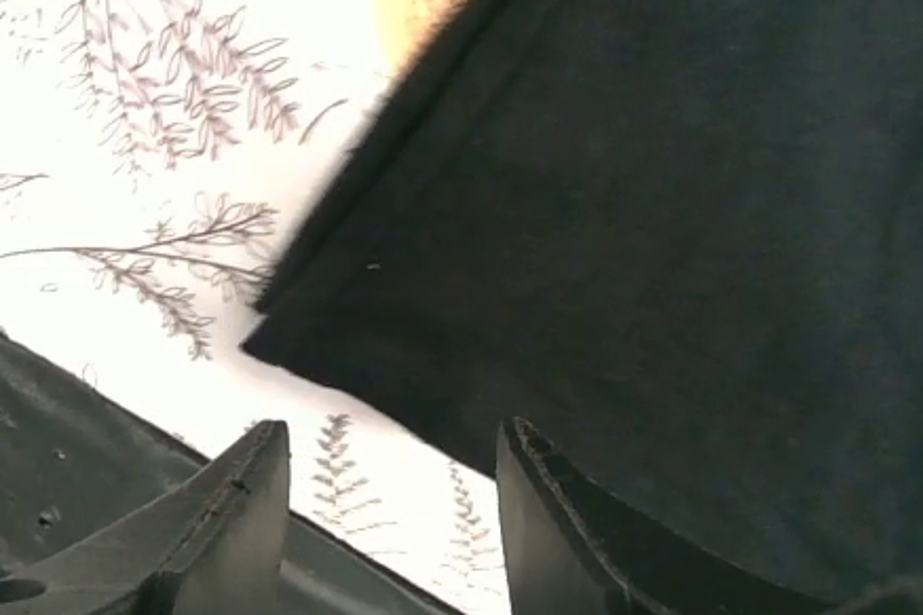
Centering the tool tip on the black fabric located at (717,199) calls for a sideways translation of six centimetres right.
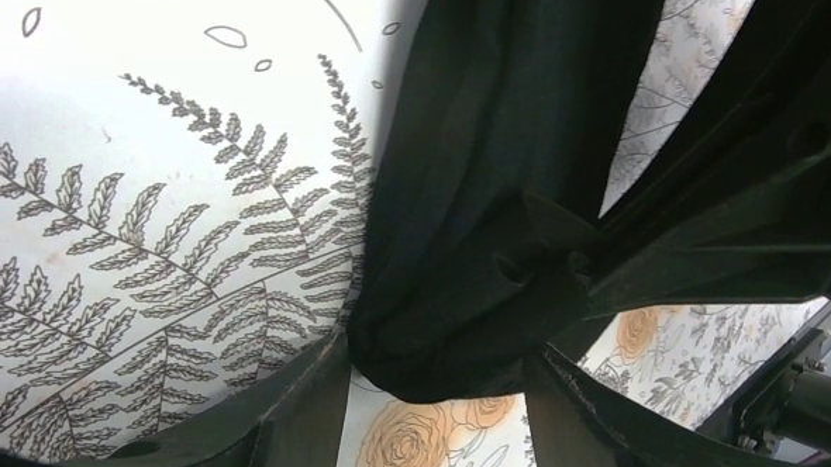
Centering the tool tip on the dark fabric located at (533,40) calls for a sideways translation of three centimetres right.
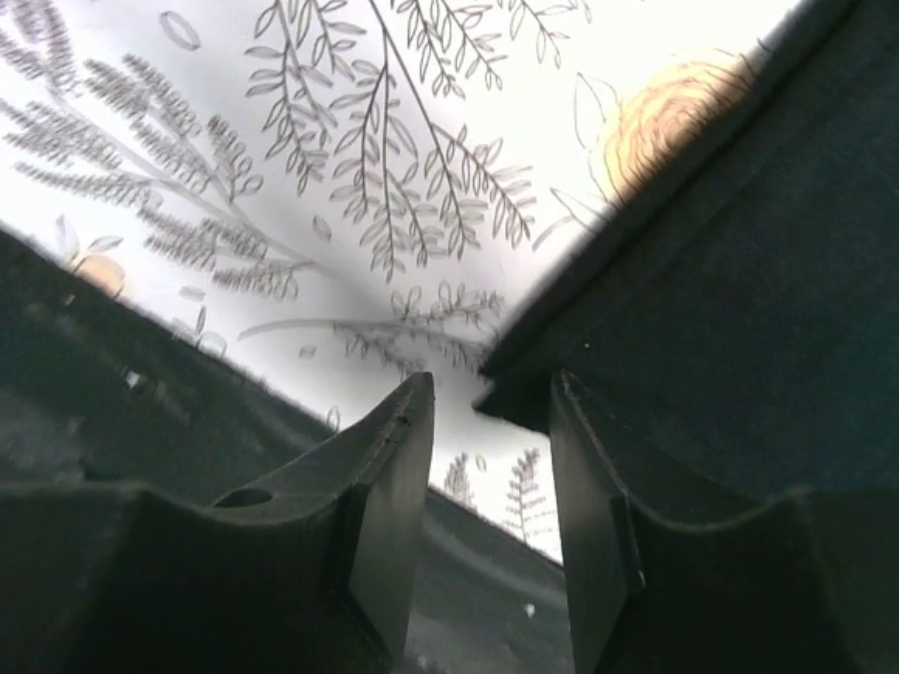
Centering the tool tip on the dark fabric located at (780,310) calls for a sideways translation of seven centimetres right.
